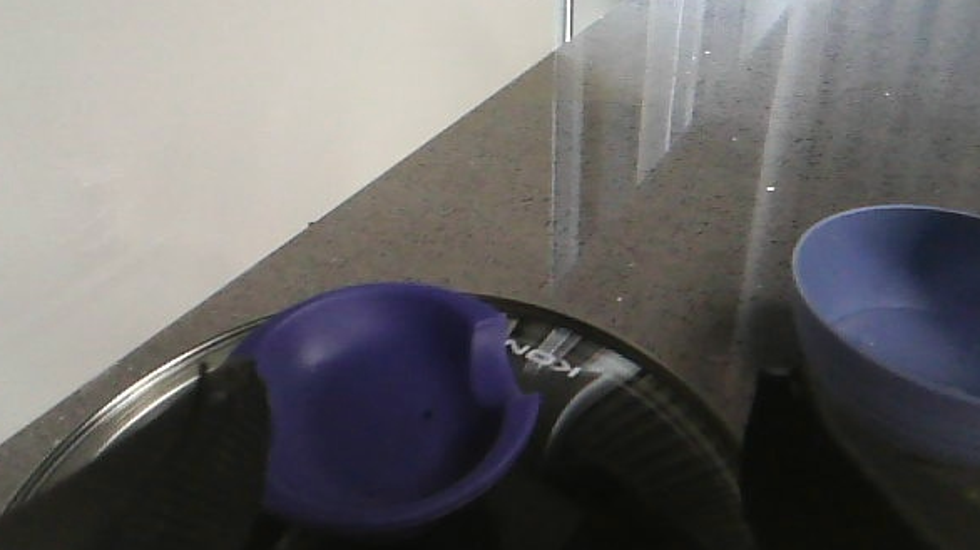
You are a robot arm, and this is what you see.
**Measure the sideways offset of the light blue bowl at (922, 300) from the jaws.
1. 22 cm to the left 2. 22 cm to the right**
2. 22 cm to the right

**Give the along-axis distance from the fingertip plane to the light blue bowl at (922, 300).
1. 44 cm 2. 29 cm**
2. 29 cm

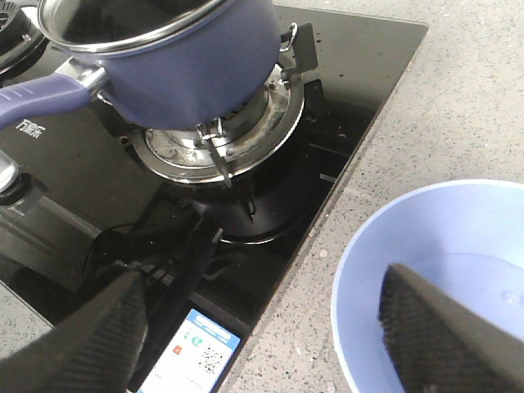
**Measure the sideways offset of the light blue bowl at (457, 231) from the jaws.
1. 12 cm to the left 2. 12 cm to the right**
2. 12 cm to the right

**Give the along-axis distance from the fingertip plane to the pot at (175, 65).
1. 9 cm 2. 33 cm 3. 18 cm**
3. 18 cm

